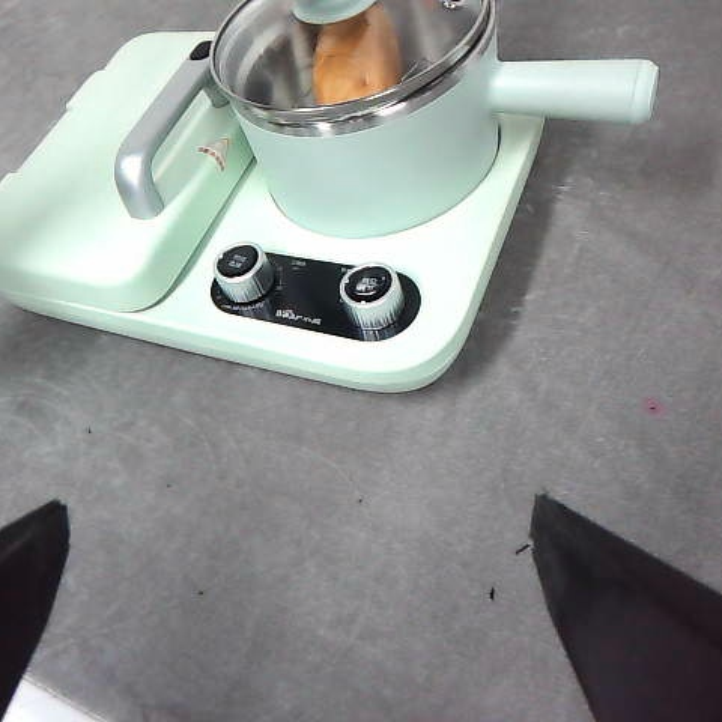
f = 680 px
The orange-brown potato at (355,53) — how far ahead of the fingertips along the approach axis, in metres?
~0.313 metres.
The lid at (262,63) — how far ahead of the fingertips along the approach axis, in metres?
~0.348 metres.
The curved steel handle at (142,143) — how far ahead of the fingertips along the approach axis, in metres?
~0.329 metres.
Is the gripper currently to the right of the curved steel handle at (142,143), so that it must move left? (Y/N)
Y.
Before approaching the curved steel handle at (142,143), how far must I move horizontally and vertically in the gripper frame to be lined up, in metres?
Left by 0.096 metres, up by 0.045 metres.
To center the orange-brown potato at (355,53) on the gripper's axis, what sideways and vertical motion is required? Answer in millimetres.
Right by 31 millimetres, up by 94 millimetres.
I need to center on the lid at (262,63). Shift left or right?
Left.
